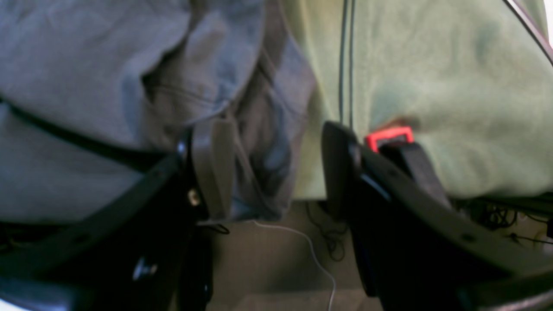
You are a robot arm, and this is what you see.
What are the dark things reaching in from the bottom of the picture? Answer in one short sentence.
They are the two black fingers of a gripper.
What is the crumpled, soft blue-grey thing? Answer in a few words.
A piece of cloth or clothing
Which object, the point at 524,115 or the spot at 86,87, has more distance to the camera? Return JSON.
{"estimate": "point at 524,115"}
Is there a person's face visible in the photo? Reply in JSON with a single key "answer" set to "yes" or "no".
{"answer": "no"}
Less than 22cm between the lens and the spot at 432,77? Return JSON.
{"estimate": true}
